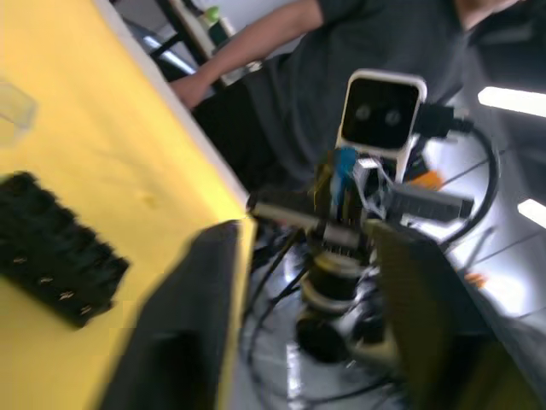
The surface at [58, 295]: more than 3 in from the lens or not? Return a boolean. True
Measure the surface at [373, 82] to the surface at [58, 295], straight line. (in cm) 22.1 cm.
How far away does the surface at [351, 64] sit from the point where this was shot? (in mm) 850 mm.
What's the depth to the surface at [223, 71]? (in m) 0.852 m.
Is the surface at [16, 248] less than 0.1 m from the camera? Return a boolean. False
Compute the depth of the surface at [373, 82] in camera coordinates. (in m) 0.200 m.
